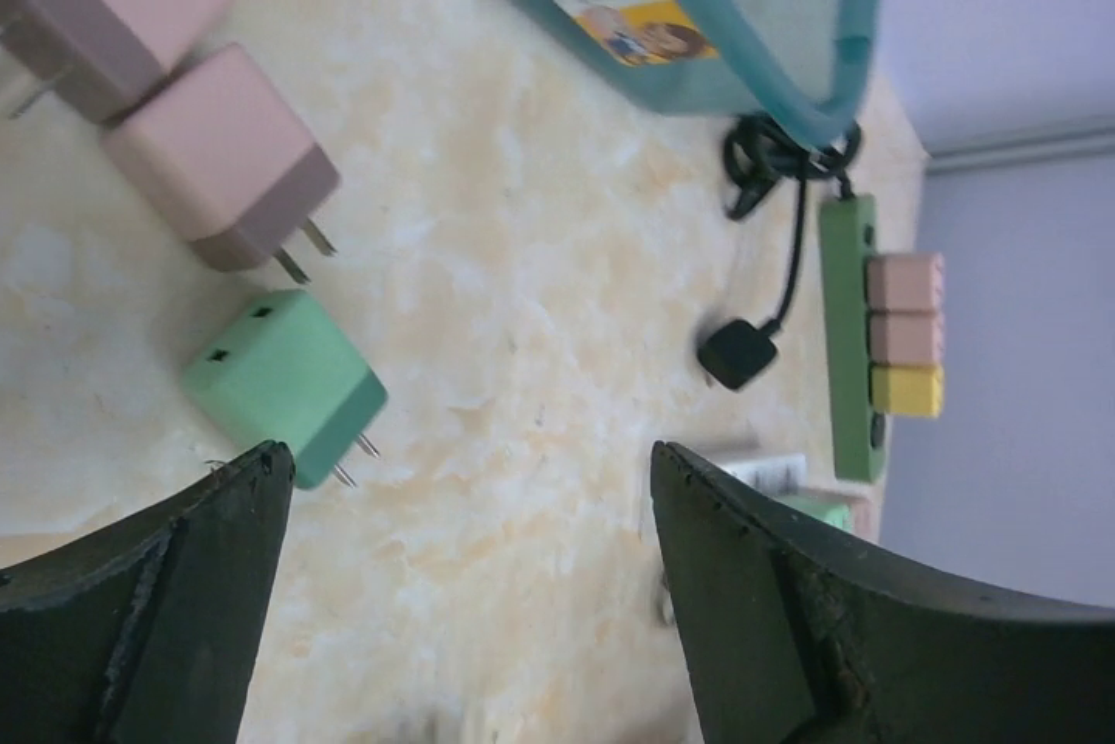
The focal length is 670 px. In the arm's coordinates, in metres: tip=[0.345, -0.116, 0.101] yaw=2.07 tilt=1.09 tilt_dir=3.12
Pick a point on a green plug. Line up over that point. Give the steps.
Green plug: pixel (284, 385)
Where the gripper would land: (329, 440)
Error right in the image ≈ -0.016 m
Error up in the image ≈ 0.015 m
Image right, in the arm's axes = (cos(yaw), sin(yaw)) = (cos(2.07), sin(2.07)) = (-0.479, 0.878)
Image up, in the arm's axes = (-sin(yaw), cos(yaw)) = (-0.878, -0.479)
Move = error right × image right + error up × image up = -0.016 × (-0.479, 0.878) + 0.015 × (-0.878, -0.479) = (-0.006, -0.021) m
Target = tip + move = (0.345, -0.116) + (-0.006, -0.021) = (0.339, -0.137) m
Distance to move = √((-0.006)² + (-0.021)²) = 0.022 m
Already lined up (within 0.02 m)? 0.022 ≥ 0.02, so no
